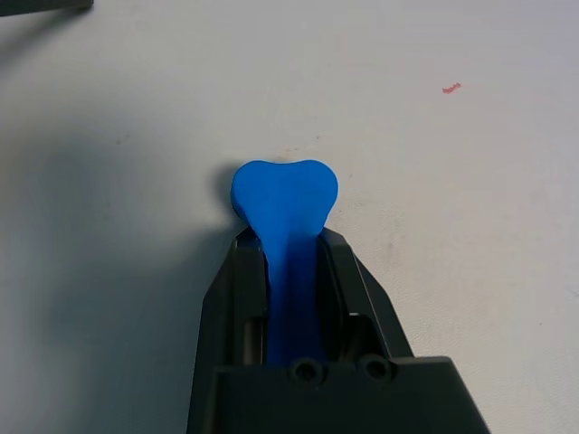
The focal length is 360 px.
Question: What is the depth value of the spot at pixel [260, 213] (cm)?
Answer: 12.5 cm.

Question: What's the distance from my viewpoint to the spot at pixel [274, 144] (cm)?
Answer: 15.1 cm.

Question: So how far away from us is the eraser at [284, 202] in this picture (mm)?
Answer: 129 mm.

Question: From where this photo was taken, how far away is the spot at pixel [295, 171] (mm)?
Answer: 139 mm.

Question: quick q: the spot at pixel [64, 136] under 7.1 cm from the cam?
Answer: No.

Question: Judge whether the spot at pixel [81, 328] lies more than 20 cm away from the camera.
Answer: No.

